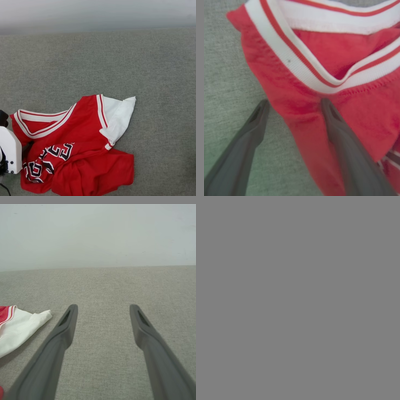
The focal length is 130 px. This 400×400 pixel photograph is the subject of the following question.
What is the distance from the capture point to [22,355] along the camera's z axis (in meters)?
0.22

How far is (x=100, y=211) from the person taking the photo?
44.9 cm

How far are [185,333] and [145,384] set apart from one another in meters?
0.11

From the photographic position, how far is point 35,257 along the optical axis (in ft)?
1.97

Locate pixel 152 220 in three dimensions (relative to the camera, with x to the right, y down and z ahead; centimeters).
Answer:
(19.0, -28.4, 44.6)

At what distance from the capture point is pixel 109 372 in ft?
0.60

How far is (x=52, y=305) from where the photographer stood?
0.961 ft

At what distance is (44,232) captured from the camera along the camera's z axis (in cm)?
52.0

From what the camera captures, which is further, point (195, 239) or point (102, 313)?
point (195, 239)

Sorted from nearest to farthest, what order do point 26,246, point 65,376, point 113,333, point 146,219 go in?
point 65,376, point 113,333, point 146,219, point 26,246

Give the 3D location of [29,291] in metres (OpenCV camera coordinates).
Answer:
(-0.176, -0.027, 0.344)

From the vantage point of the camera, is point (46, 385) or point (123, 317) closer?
point (46, 385)

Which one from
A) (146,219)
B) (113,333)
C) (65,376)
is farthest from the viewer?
(146,219)

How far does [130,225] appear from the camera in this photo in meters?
0.47

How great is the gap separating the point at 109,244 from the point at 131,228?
0.318ft

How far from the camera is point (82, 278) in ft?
1.22

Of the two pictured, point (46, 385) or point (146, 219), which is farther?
point (146, 219)

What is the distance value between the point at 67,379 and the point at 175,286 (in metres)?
0.29

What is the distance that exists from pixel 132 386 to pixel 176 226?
0.52m

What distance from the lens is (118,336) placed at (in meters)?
0.22

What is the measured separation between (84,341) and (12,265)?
629mm

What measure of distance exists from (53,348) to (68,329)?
1.5cm

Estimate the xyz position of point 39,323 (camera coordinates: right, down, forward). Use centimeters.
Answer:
(-10.6, 3.8, 24.2)
